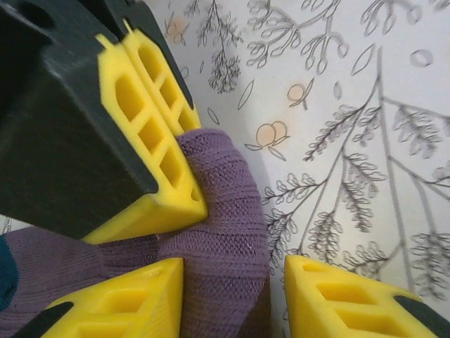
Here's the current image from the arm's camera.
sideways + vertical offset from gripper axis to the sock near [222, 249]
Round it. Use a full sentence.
The gripper is lined up with the sock near [222, 249] once it moves 0 cm to the left and 1 cm up.
